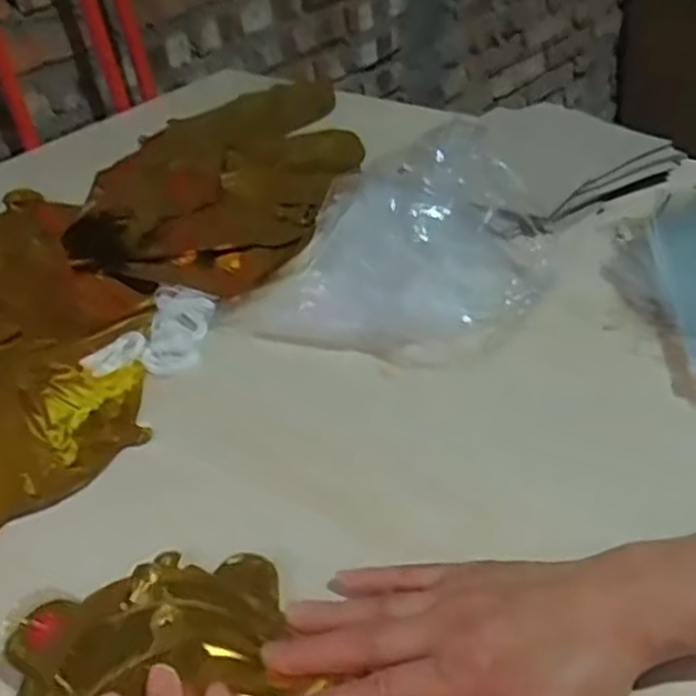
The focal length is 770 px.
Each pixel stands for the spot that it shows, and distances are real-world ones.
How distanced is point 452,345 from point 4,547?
31.6cm

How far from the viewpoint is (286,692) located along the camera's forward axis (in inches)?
14.39

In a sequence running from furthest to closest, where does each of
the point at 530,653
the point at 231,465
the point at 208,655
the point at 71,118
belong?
the point at 71,118 > the point at 231,465 > the point at 208,655 > the point at 530,653

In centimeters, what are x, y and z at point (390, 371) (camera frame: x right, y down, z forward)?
(3.0, 1.7, 54.6)

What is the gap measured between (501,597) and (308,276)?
1.045 feet

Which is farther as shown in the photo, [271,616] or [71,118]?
[71,118]

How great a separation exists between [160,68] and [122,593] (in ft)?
3.119

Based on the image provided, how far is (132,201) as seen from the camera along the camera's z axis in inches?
30.86

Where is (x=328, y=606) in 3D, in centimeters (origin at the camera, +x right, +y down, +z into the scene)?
(-0.9, 12.9, 38.6)

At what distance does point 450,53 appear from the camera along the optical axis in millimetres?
1604

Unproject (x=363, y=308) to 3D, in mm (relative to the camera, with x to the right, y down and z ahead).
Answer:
(12, -29, 572)

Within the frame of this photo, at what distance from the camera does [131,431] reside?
0.529m

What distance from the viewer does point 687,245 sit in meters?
0.583

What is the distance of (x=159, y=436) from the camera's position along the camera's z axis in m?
0.528

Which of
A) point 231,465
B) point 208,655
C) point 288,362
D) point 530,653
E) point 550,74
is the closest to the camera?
point 530,653

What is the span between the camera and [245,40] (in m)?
1.287

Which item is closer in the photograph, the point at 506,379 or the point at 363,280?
the point at 506,379

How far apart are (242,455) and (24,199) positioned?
47.7 centimetres

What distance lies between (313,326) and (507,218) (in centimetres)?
20.0

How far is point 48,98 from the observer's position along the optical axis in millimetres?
1063

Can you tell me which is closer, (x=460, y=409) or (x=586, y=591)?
(x=586, y=591)

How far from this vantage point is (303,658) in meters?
0.367

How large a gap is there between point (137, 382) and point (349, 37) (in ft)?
3.409
